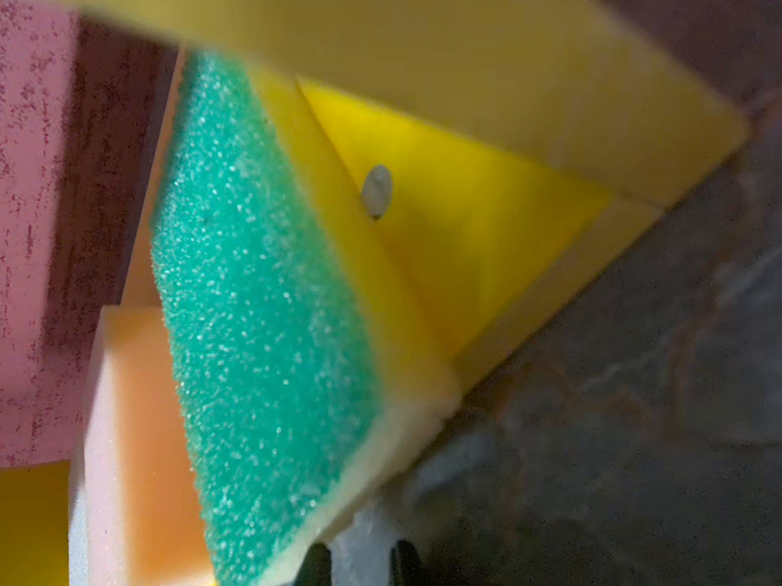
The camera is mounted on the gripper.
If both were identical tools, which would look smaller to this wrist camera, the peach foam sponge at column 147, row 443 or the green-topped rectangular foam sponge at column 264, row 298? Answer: the peach foam sponge
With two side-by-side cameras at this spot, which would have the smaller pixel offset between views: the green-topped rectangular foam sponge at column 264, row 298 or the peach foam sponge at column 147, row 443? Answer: the peach foam sponge
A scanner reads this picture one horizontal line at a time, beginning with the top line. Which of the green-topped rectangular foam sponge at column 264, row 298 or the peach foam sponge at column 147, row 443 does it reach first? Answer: the green-topped rectangular foam sponge
